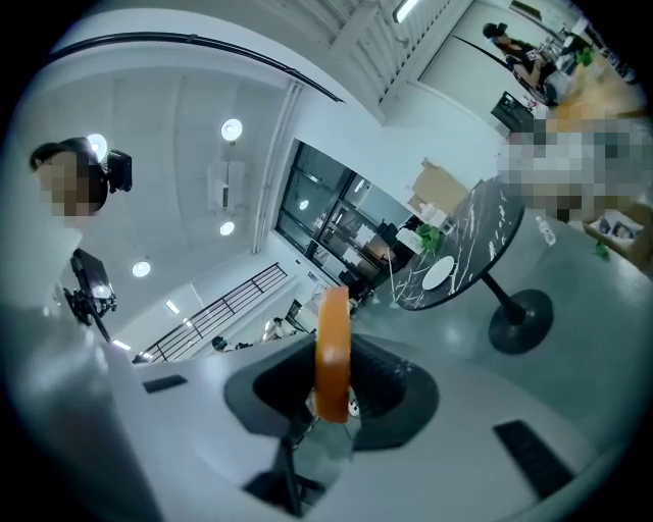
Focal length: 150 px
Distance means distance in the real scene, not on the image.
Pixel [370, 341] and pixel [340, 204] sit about 4.51m from each other.
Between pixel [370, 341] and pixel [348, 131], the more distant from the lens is pixel [348, 131].
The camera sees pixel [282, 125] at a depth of 3.31m.
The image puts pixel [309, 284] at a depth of 5.72m.
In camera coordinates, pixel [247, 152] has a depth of 3.80m.
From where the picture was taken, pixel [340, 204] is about 4.28m away.
